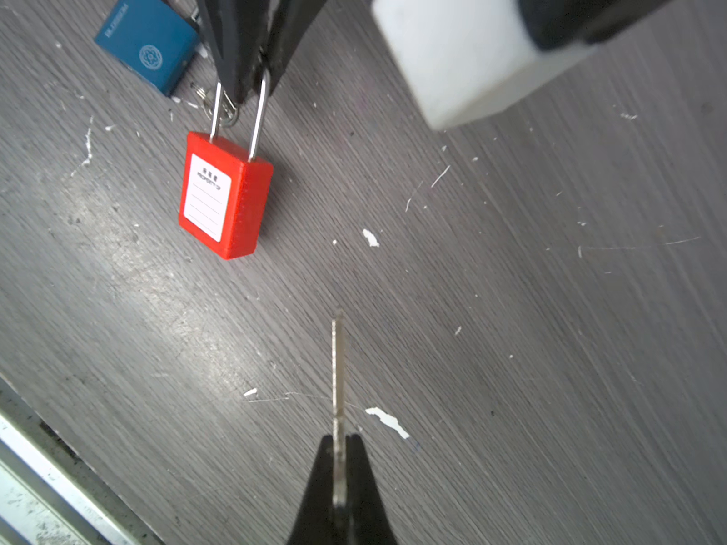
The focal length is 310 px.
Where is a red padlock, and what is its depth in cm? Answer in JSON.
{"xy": [228, 176], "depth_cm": 14.2}
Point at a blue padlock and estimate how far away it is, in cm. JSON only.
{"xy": [149, 38], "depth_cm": 15.3}
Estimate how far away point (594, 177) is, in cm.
20.4
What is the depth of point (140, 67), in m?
0.153
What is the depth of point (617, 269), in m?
0.213
